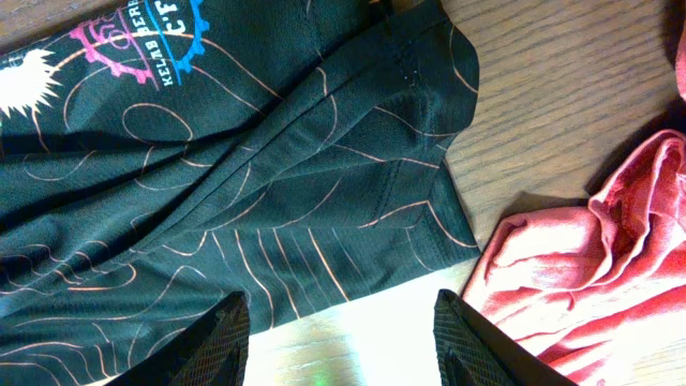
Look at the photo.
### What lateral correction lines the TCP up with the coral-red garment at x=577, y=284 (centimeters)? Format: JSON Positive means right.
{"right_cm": 12.1}

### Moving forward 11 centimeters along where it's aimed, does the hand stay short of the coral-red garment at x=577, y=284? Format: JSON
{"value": false}

